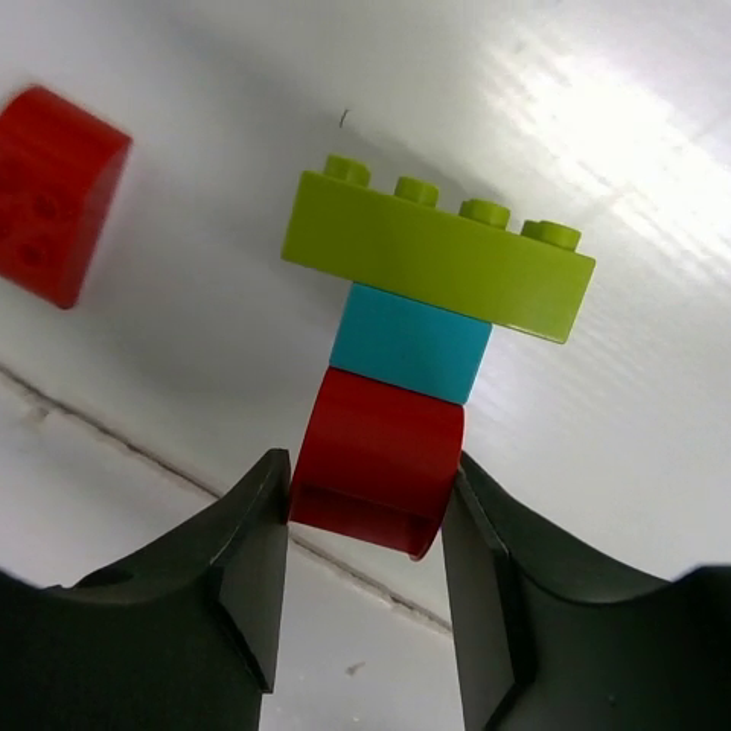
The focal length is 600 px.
(1) Find the bigger object: the green brick or the cyan lego near 407,343.
[1] the cyan lego [2] the green brick
Solution: 2
(2) How about the green brick, does it exceed 3 cm across?
[1] No [2] Yes
Solution: 1
(3) Estimate the cyan lego near 407,343's real width, not how big it looks in the image.
[1] 3.0 cm [2] 1.9 cm
Solution: 2
